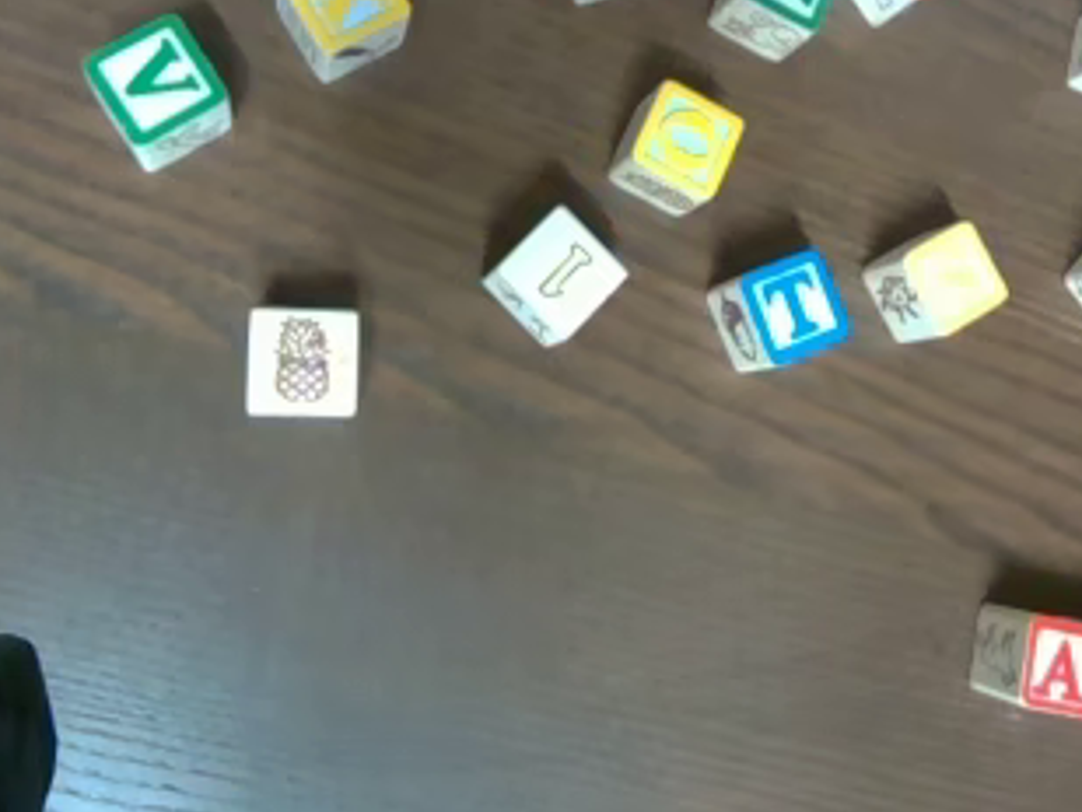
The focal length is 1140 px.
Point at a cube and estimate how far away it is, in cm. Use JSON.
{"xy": [555, 278], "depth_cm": 34.4}
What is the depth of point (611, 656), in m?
0.364
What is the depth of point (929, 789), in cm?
38.6
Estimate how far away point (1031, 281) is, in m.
0.420
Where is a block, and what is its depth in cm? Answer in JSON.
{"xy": [344, 8], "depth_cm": 33.8}
